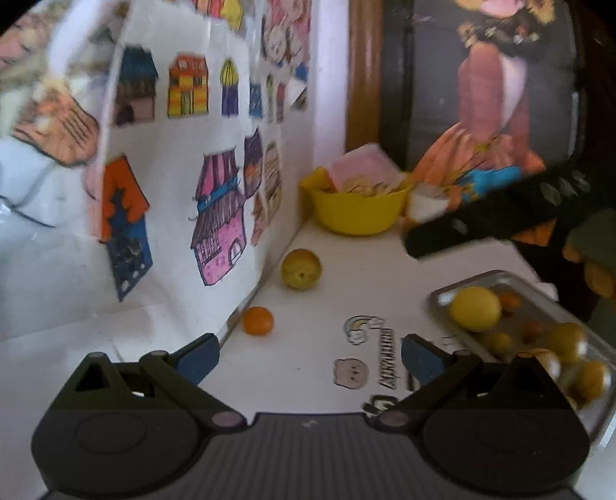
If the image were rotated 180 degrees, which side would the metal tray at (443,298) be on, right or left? Left
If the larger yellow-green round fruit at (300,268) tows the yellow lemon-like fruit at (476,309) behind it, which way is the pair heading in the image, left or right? Left
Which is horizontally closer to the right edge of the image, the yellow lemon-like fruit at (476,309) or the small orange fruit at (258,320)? The yellow lemon-like fruit
